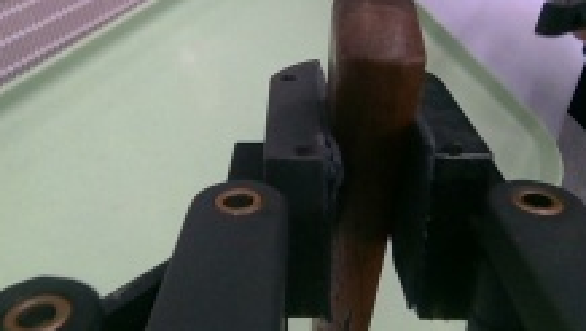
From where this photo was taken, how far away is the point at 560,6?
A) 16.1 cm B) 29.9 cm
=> B
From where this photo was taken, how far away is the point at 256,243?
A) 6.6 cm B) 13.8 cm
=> A
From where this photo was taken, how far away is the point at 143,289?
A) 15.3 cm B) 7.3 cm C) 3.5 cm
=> B
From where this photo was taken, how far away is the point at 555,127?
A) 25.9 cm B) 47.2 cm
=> B
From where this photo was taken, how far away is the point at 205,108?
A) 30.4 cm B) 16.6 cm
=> A
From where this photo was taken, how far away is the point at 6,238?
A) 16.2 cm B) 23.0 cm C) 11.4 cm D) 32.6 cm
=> B
